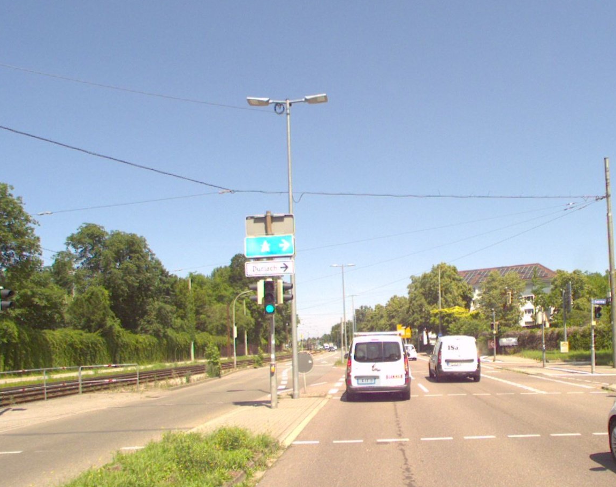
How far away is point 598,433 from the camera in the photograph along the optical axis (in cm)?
730

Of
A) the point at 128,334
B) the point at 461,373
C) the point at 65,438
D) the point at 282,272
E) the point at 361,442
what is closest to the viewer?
the point at 361,442

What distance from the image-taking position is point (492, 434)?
7.61 metres

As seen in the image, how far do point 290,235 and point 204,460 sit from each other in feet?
26.5

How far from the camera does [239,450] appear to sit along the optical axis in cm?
624

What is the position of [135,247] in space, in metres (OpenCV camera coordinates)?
(-17.14, 0.73, 56.54)

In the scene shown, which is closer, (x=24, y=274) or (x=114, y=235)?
(x=24, y=274)

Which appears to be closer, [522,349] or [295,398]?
[295,398]

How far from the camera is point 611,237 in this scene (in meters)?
25.4

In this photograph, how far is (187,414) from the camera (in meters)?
12.2

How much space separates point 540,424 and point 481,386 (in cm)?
822

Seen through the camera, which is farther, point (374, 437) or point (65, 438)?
point (65, 438)

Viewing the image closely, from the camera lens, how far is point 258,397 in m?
15.8

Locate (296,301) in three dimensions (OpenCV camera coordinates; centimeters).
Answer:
(-25, 169, 1520)

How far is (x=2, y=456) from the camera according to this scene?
832cm

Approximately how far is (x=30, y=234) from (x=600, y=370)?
3298 centimetres

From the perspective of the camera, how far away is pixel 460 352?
18.2m

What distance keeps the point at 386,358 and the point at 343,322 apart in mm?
26351

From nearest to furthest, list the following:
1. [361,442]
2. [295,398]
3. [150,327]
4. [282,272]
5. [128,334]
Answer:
[361,442], [282,272], [295,398], [128,334], [150,327]

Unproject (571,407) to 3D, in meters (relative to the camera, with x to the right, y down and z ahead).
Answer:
(5.88, 3.52, 10.46)

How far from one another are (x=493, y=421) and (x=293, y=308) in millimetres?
7393

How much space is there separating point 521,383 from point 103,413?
525 inches

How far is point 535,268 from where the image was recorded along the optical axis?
7450 cm
